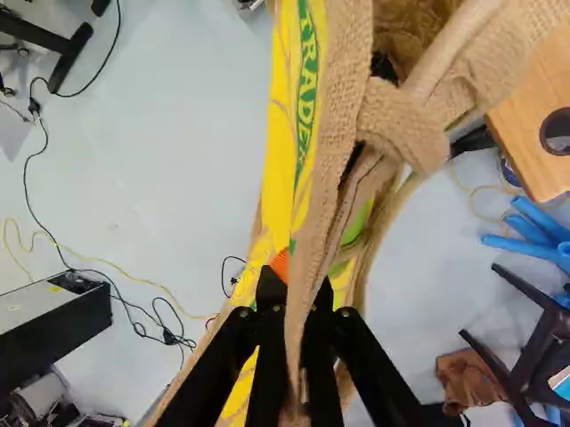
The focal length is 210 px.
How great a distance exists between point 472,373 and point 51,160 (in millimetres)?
3246

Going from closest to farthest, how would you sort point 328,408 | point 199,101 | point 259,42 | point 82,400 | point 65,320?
1. point 328,408
2. point 259,42
3. point 199,101
4. point 65,320
5. point 82,400

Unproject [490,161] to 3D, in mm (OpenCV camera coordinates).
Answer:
(998, -313, 1054)

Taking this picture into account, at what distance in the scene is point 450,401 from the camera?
3.516ft

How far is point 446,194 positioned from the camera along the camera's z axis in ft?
3.686

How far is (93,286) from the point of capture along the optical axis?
171.1 cm

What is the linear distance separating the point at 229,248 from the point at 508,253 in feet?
5.329

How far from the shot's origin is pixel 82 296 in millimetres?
1595

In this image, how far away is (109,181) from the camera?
155.3 centimetres

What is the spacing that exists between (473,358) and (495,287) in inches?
16.55

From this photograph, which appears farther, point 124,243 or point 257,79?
point 124,243

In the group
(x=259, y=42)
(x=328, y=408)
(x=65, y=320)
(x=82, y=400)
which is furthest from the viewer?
(x=82, y=400)

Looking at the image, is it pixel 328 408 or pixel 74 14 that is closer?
pixel 328 408

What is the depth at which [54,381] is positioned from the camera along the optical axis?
217.5 centimetres

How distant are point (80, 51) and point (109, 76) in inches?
12.10

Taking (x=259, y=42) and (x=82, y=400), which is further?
(x=82, y=400)

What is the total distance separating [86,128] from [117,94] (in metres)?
0.380

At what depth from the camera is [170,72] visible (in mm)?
1274

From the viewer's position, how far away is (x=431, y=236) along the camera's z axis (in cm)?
118.3

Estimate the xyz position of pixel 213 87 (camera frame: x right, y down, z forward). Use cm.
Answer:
(-46.6, -79.8, 124.1)

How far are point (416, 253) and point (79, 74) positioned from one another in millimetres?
2524

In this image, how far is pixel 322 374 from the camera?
94mm

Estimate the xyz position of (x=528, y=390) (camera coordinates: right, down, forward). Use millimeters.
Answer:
(926, 659, 782)
